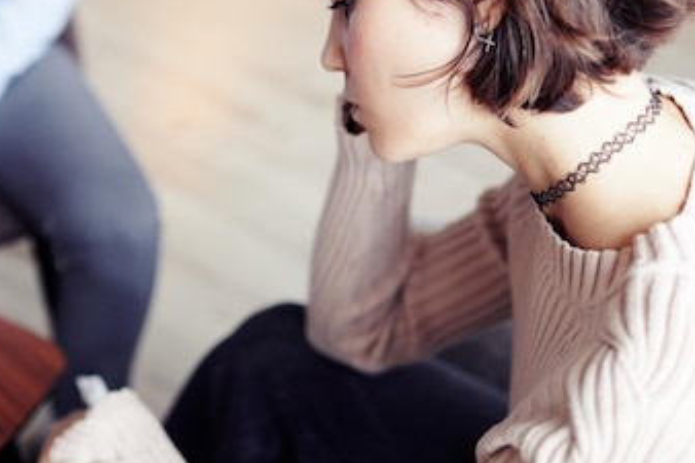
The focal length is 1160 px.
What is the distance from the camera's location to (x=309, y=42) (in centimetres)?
273

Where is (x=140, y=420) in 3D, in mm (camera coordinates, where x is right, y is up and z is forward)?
(-187, -171, 1049)

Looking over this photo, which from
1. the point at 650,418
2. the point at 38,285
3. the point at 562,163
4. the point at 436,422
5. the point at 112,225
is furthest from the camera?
the point at 38,285

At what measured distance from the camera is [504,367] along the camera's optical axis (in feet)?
4.33

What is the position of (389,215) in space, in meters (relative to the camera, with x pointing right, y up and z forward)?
(0.04, 0.02, 1.20)

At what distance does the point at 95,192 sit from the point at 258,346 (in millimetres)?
350

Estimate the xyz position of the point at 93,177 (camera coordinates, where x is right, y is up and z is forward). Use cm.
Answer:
(-32, 7, 146)

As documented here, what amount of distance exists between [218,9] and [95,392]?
1866 mm

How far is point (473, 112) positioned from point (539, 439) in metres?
0.26

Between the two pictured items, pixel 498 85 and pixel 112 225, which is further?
pixel 112 225

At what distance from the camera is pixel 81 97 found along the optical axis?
5.11 ft

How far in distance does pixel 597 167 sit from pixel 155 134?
1.55 m

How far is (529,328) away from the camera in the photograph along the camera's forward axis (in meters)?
1.01

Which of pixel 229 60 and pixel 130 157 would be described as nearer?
pixel 130 157

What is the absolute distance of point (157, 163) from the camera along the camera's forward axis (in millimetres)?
2275

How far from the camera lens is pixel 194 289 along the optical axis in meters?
2.01

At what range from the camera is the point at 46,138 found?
4.86ft

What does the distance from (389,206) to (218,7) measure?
1.74 m

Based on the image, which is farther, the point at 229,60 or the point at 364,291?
the point at 229,60

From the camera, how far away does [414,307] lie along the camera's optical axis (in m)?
1.22

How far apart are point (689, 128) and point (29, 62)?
0.94 meters

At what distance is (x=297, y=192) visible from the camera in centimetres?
225

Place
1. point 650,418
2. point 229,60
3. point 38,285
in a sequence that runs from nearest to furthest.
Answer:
point 650,418 → point 38,285 → point 229,60
